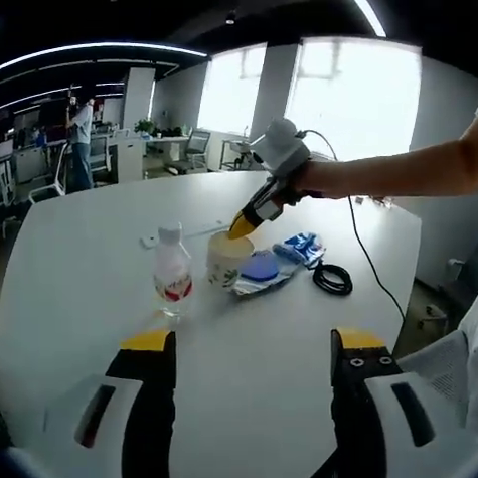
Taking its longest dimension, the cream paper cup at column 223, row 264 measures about eight centimetres.
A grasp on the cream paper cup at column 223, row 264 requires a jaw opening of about five centimetres.
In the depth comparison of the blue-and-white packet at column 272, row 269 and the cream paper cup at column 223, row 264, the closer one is the cream paper cup.
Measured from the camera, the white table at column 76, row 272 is thirty-five centimetres away.
